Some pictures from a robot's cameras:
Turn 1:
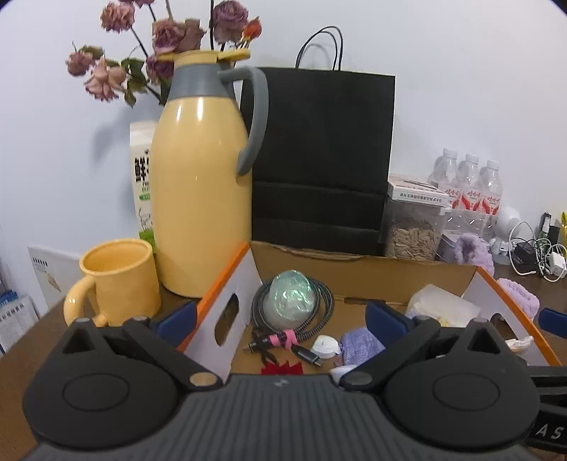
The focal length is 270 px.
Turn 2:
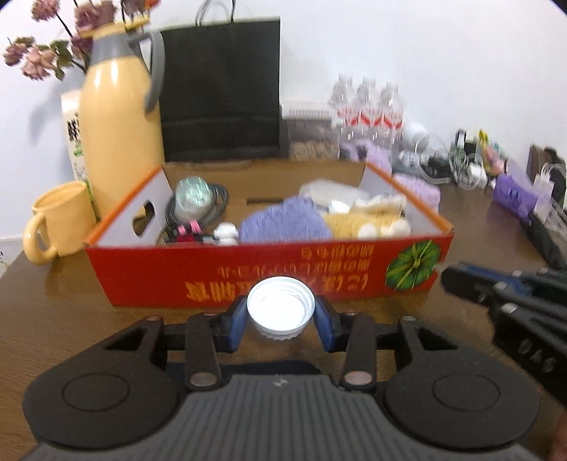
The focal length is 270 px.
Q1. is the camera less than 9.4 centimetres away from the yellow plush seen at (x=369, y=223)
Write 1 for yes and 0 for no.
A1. 0

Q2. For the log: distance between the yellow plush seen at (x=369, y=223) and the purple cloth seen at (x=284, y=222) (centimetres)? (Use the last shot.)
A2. 9.4 centimetres

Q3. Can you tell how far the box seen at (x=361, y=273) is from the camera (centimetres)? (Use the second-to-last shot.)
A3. 32.4 centimetres

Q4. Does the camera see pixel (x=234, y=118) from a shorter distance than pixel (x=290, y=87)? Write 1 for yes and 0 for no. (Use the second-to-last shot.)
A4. 1

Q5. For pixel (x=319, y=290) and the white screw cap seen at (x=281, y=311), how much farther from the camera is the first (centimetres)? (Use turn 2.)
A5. 8.0 centimetres

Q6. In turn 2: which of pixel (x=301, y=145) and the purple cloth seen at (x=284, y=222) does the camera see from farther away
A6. pixel (x=301, y=145)

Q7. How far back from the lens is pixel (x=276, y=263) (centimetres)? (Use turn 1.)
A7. 33.7 centimetres

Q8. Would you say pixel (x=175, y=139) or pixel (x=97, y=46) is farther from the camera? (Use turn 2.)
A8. pixel (x=175, y=139)

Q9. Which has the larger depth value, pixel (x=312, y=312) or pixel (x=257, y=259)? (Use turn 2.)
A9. pixel (x=257, y=259)

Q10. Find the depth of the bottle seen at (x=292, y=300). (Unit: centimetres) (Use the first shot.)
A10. 26.4 centimetres

